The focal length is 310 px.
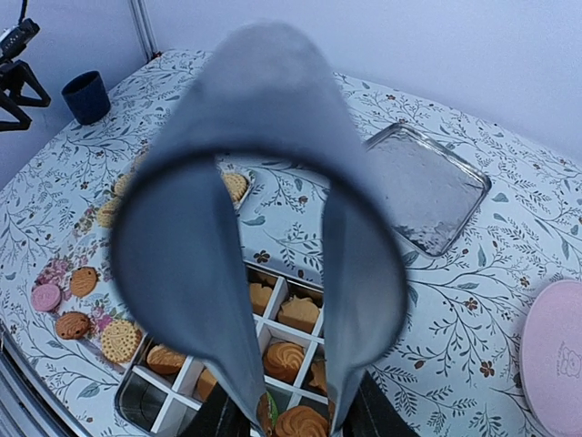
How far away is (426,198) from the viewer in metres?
0.383

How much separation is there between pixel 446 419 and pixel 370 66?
59.1 cm

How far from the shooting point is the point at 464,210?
36.9 centimetres

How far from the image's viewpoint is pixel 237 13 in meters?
0.574

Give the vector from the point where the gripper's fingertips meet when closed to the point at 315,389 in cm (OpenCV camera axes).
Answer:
(1.7, 8.6, 12.9)

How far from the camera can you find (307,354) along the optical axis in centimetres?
23.3

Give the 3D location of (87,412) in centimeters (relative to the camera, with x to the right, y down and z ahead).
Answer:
(-21.6, 20.7, 23.3)

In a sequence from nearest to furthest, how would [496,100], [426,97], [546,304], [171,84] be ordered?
[546,304]
[496,100]
[426,97]
[171,84]

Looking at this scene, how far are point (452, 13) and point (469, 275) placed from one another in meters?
0.424

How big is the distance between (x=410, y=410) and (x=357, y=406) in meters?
0.232

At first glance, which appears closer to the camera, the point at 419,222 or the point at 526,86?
the point at 419,222

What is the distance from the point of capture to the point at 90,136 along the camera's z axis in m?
0.508

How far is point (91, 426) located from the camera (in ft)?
0.736

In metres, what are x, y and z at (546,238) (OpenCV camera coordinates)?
(0.364, 0.032, 0.338)

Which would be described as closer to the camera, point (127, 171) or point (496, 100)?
point (127, 171)

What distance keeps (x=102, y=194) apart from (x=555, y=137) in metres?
0.825

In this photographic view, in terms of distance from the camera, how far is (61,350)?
272mm

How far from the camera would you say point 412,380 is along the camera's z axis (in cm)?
25.6

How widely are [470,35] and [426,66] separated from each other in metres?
0.110

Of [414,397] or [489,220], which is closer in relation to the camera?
[414,397]

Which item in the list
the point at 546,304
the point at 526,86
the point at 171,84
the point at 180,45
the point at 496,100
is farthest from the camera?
the point at 180,45

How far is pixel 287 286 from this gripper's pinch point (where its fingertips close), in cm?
18.8

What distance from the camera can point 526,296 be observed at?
29.3cm

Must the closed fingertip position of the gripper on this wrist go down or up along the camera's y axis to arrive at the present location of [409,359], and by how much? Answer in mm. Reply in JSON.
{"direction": "down", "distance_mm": 88}

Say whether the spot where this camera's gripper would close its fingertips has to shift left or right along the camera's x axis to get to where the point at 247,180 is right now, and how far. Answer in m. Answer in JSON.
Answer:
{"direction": "left", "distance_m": 0.059}

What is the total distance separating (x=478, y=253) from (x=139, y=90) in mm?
705

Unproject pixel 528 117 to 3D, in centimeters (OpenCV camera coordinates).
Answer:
(45.8, -19.1, 45.8)
